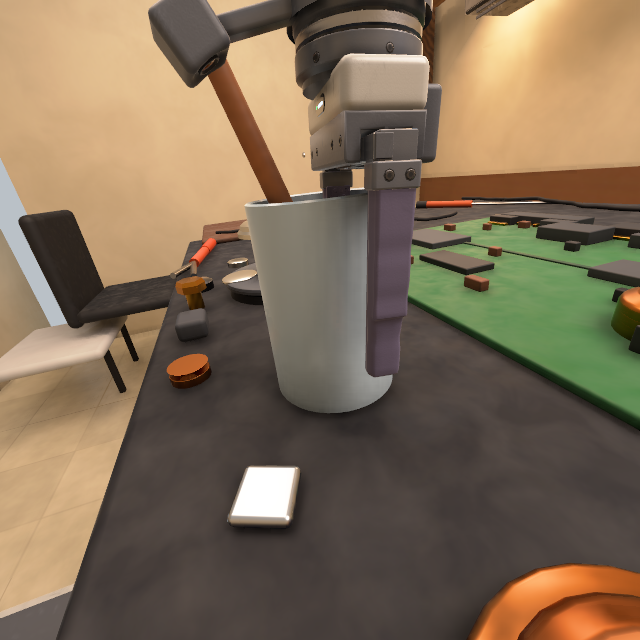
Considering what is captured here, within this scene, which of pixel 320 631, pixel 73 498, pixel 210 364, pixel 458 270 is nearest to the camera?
pixel 320 631

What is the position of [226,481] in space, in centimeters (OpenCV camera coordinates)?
(-5.5, 9.5, 18.2)

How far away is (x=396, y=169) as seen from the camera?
129mm

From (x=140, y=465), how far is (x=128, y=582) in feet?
0.234

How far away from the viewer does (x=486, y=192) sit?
1.992 meters

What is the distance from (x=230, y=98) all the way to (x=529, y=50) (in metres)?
2.156

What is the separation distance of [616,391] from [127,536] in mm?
301

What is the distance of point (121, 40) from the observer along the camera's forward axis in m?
1.720

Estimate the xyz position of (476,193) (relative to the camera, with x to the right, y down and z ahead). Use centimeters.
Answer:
(104.3, -84.3, 206.8)

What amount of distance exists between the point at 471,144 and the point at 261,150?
2.343 meters

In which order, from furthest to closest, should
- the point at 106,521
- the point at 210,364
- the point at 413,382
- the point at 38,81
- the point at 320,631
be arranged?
1. the point at 38,81
2. the point at 210,364
3. the point at 413,382
4. the point at 106,521
5. the point at 320,631

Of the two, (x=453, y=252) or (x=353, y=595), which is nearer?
(x=353, y=595)

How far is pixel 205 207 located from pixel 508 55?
1984 millimetres

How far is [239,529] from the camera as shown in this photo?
15.6 centimetres

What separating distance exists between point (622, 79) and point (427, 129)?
183.9cm

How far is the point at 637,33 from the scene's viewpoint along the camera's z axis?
119.7cm

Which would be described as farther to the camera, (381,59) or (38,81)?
(38,81)

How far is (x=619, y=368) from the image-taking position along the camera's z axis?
221mm

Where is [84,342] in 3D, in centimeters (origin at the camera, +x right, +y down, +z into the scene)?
(-106.4, 10.2, 140.3)

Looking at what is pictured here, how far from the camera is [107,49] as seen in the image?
171.5cm

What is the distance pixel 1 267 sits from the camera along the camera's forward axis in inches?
79.40

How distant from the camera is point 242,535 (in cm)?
15.3

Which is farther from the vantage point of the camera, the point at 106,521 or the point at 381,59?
the point at 106,521
